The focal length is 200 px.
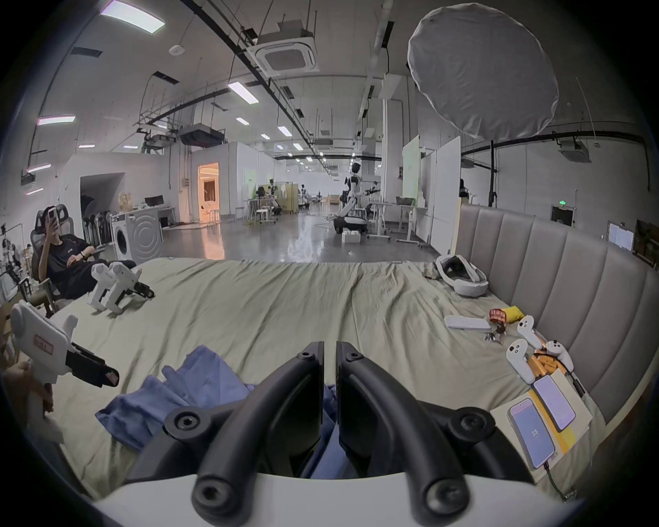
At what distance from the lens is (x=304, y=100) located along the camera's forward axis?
5.128 metres

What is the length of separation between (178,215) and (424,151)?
776.3 centimetres

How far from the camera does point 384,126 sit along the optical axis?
189.50 inches

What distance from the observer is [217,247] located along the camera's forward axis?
11.036 ft

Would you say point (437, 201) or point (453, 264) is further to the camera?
point (437, 201)

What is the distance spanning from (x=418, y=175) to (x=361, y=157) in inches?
146.81

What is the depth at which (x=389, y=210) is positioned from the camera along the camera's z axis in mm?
5008

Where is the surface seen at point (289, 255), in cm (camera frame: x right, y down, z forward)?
(-62.4, -14.2, 299.8)

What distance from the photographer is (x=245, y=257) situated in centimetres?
289.6

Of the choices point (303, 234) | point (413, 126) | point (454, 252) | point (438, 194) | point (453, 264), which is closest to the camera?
point (453, 264)

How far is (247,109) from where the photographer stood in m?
4.899

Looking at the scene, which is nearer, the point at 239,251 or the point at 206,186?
the point at 239,251

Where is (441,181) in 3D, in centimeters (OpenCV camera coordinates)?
(179.1, -133.1, 263.3)

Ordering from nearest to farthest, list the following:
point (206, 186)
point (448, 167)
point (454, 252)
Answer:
1. point (454, 252)
2. point (448, 167)
3. point (206, 186)

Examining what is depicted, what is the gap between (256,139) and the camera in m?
6.286

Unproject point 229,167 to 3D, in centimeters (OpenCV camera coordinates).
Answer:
(-358.0, -345.3, 582.8)

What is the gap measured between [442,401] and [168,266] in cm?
132.6

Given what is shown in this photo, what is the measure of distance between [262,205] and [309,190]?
172.7cm

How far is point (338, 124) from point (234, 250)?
20.144 ft

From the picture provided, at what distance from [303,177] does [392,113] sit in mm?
3742

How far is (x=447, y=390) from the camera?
28.9 cm

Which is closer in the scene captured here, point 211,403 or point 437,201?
point 211,403

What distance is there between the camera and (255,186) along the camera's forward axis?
670.2 cm
